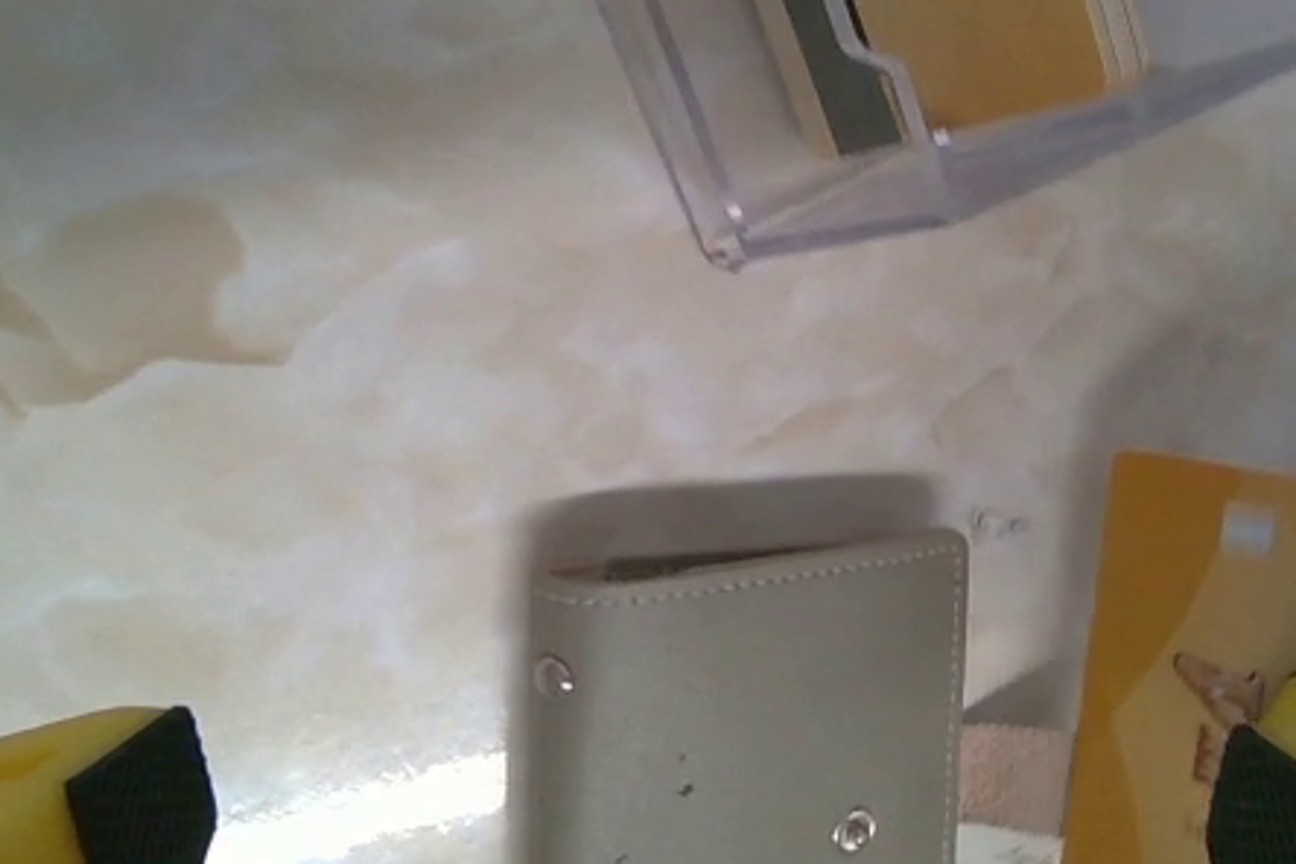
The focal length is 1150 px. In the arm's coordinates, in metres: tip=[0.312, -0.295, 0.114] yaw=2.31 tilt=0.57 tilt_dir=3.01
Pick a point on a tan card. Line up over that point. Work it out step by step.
Tan card: pixel (1242, 579)
Going straight down, the gripper lands at: (435, 516)
Gap right in the picture ≈ 0.132 m
Gap up in the picture ≈ -0.017 m
Picture right, in the arm's axes = (cos(yaw), sin(yaw)) = (cos(2.31), sin(2.31)) = (-0.674, 0.739)
Picture up, in the arm's axes = (-sin(yaw), cos(yaw)) = (-0.739, -0.674)
Move = gap right × picture right + gap up × picture up = 0.132 × (-0.674, 0.739) + (-0.017) × (-0.739, -0.674) = (-0.076, 0.109) m
Target = tip + move = (0.312, -0.295) + (-0.076, 0.109) = (0.236, -0.186) m
Distance to move = √((-0.076)² + 0.109²) = 0.133 m
Lined up to begin with (within 0.02 m)? 0.133 ≥ 0.02, so no
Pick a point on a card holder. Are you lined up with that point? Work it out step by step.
Card holder: pixel (742, 751)
Going straight down, the gripper lands at: (435, 516)
Gap right in the picture ≈ 0.047 m
Gap up in the picture ≈ -0.042 m
Picture right, in the arm's axes = (cos(yaw), sin(yaw)) = (cos(2.31), sin(2.31)) = (-0.674, 0.739)
Picture up, in the arm's axes = (-sin(yaw), cos(yaw)) = (-0.739, -0.674)
Move = gap right × picture right + gap up × picture up = 0.047 × (-0.674, 0.739) + (-0.042) × (-0.739, -0.674) = (-0.001, 0.063) m
Target = tip + move = (0.312, -0.295) + (-0.001, 0.063) = (0.311, -0.232) m
Distance to move = √((-0.001)² + 0.063²) = 0.063 m
Lined up (within 0.02 m)? 0.063 ≥ 0.02, so no
